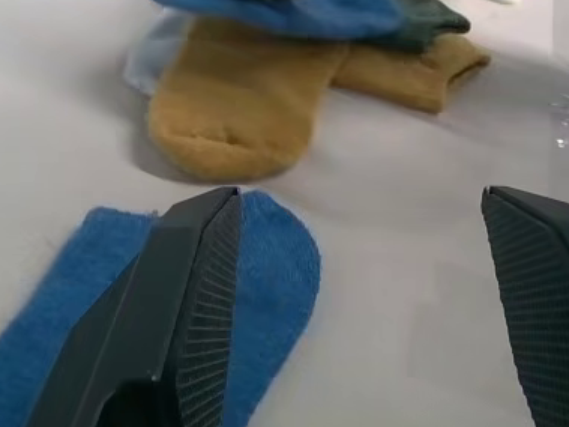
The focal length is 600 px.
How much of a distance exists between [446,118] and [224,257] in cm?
24.3

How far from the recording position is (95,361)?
2.55 inches

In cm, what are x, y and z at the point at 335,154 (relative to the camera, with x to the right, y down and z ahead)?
(2.4, -2.7, 27.0)

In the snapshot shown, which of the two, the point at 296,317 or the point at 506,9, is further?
the point at 506,9

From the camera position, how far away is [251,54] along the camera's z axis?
0.29 m

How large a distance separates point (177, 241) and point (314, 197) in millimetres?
173

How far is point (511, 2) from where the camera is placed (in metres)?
0.44

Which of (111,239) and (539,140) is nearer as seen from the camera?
(111,239)

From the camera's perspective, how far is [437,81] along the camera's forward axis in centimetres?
31.6

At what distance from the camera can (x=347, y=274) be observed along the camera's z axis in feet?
0.73

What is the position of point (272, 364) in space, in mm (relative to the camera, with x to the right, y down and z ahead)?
(-3, 47, 189)

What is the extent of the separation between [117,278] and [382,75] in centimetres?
26.2

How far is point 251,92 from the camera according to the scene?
0.27m

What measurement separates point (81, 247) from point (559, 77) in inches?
11.92

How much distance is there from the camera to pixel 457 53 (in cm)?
34.0

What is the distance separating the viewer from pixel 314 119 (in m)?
0.27

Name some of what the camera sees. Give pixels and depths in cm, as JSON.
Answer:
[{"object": "mustard-yellow sock", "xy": [257, 93], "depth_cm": 26.6}, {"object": "dark green sock", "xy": [428, 20], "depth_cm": 34.5}, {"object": "royal-blue knit sock", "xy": [278, 5], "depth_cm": 28.0}]

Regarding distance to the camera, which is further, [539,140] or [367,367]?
[539,140]
